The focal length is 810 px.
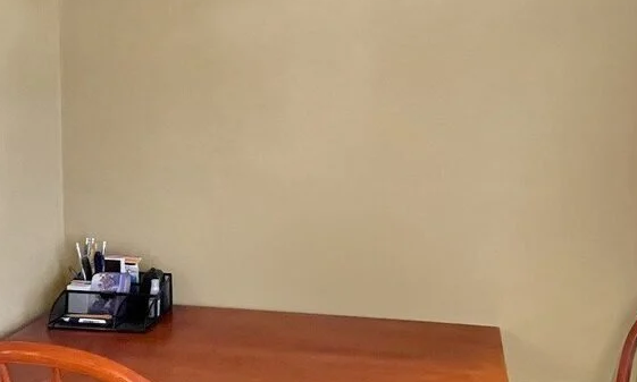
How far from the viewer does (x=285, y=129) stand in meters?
2.21

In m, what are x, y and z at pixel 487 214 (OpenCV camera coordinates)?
(0.46, 0.06, 2.16)

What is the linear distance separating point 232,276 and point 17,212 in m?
0.57

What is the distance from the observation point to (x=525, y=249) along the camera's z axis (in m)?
2.15

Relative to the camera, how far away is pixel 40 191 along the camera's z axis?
7.40ft

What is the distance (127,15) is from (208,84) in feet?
0.94

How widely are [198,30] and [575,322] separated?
4.26 ft

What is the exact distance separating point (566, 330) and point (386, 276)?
51 cm

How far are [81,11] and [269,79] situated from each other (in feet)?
1.80

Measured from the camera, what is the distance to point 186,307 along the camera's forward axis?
2.32 m

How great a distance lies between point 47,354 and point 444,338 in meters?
1.07

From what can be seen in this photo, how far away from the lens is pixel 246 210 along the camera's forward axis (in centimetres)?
227

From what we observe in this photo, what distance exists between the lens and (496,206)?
215 cm

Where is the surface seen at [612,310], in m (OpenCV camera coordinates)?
(0.80, 0.33, 2.14)

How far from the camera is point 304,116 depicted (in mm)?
2201

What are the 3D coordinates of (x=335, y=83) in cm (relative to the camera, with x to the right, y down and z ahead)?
(5, -29, 218)

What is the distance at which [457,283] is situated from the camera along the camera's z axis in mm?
2192

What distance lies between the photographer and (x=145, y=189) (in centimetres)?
230
